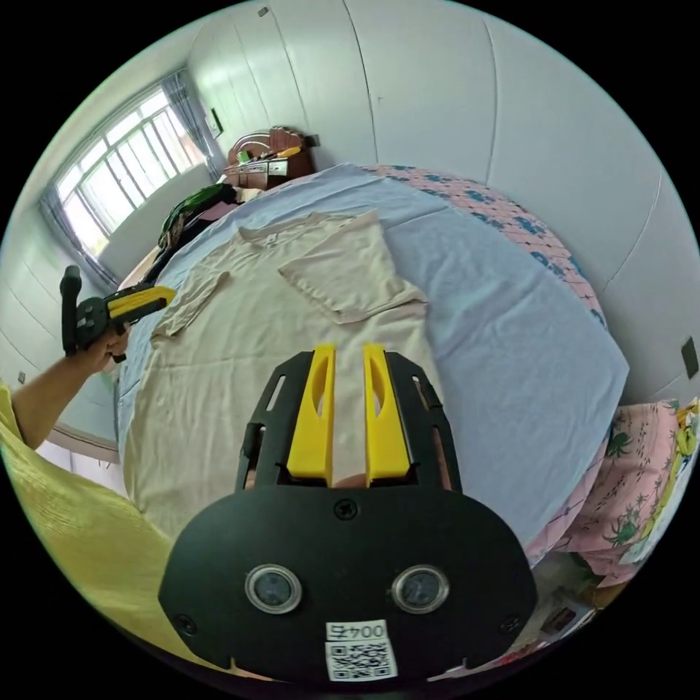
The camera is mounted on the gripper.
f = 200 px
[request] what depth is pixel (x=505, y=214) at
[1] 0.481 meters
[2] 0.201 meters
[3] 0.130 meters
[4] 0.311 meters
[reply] 1
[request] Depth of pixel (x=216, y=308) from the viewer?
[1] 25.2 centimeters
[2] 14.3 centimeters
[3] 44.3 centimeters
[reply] 3
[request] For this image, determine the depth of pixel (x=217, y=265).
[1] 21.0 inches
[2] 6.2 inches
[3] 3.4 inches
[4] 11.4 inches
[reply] 1
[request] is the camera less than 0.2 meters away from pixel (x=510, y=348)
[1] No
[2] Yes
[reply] 1
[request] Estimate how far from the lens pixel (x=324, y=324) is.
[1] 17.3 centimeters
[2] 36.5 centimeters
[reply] 2
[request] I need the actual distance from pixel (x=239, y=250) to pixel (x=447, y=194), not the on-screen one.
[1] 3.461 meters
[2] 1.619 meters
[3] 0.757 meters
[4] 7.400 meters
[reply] 3
